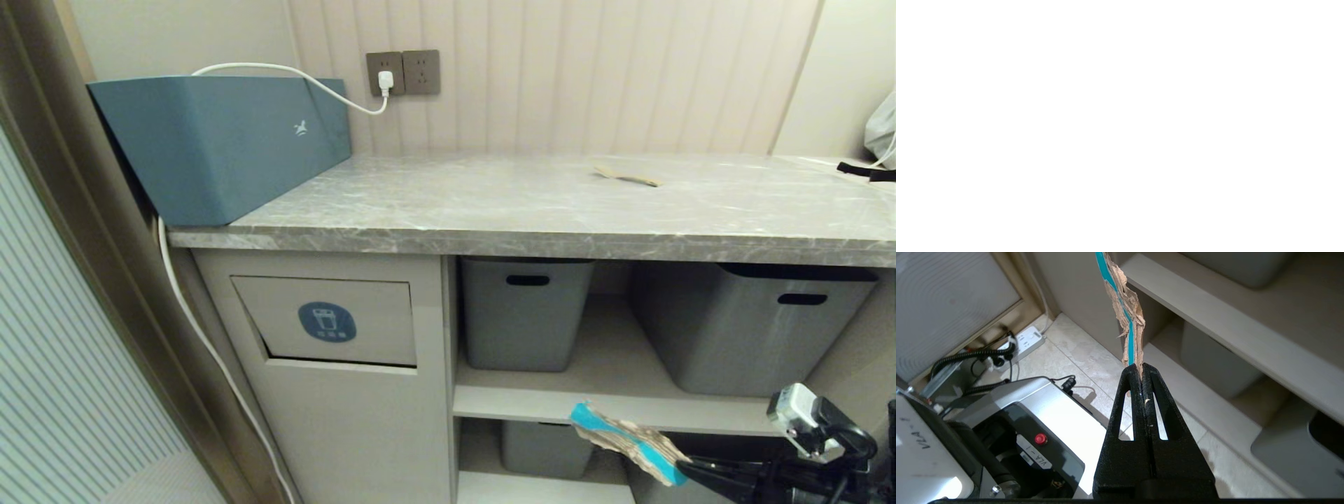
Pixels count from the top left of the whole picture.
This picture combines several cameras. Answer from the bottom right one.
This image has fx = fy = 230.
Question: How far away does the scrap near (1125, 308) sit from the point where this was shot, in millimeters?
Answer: 142 mm

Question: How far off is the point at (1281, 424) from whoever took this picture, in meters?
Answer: 0.576 m

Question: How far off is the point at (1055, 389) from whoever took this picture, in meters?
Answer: 0.599 m

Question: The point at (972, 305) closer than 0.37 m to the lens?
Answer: no

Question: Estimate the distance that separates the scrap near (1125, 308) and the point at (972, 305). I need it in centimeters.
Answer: 89.5 cm

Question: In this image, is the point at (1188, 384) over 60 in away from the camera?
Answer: no

